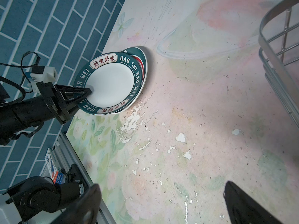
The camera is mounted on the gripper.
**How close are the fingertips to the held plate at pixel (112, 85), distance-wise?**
Around 13.6 in

